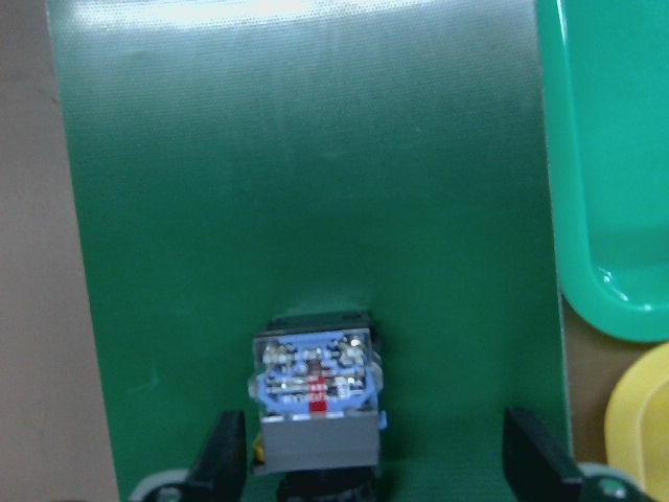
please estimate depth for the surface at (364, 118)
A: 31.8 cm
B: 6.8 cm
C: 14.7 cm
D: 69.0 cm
C
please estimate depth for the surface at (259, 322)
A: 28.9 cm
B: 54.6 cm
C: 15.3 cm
C
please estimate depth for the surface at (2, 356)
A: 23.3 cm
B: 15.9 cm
A
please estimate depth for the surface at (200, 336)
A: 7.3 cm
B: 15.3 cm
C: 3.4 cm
B
